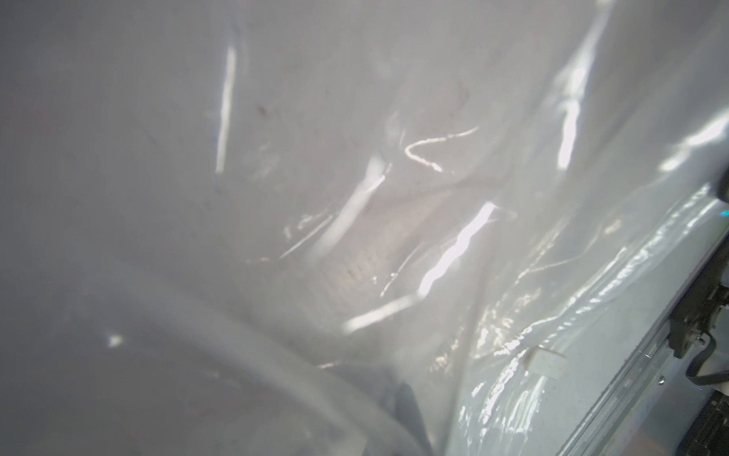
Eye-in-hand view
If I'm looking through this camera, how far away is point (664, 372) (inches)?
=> The camera is 10.5 in from point (664, 372).
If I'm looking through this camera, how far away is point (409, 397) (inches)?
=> The camera is 4.5 in from point (409, 397).
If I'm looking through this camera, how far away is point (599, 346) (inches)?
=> The camera is 7.3 in from point (599, 346).
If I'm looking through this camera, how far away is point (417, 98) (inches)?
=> The camera is 2.5 in from point (417, 98).
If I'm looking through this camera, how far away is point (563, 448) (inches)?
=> The camera is 8.0 in from point (563, 448).
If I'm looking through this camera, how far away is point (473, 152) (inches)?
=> The camera is 2.9 in from point (473, 152).
